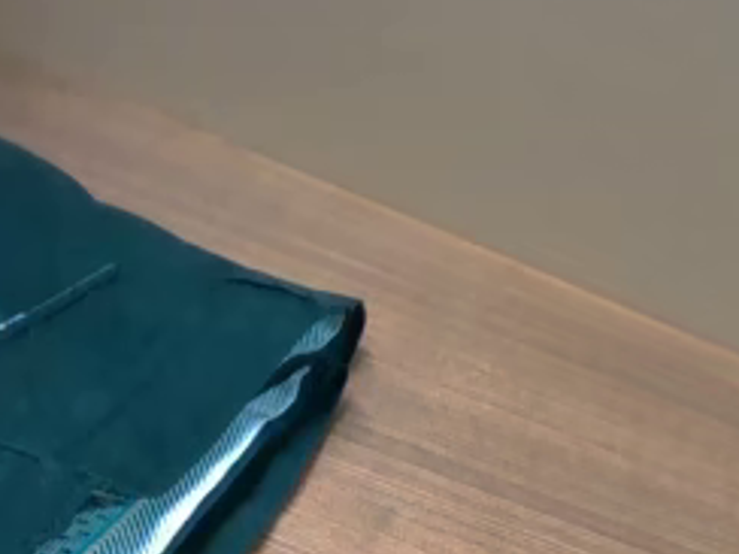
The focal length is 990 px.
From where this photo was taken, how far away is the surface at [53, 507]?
~28cm
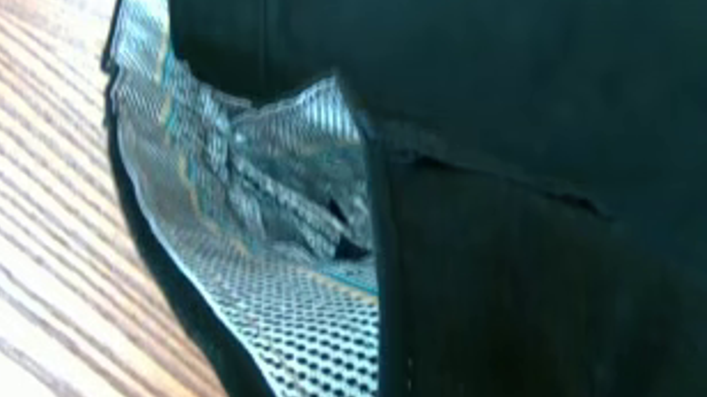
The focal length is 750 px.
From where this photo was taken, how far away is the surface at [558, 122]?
~30cm
